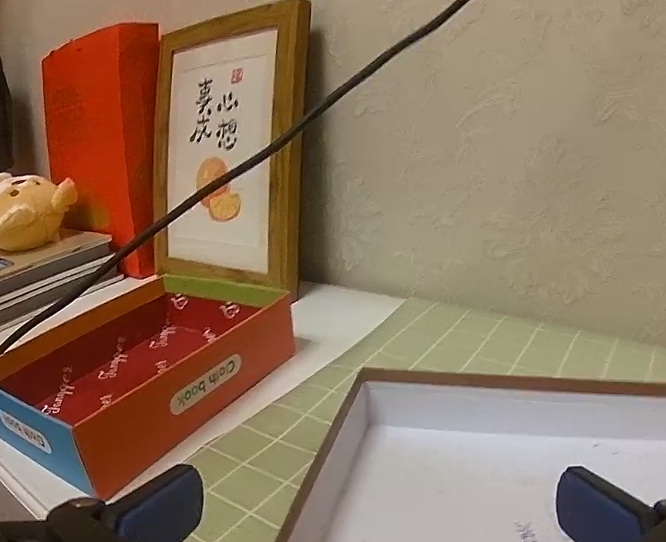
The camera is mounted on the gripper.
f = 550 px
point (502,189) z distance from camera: 54 cm.
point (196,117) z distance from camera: 68 cm.
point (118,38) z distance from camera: 67 cm.
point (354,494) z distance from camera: 31 cm.
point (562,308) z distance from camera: 53 cm.
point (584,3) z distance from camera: 43 cm.
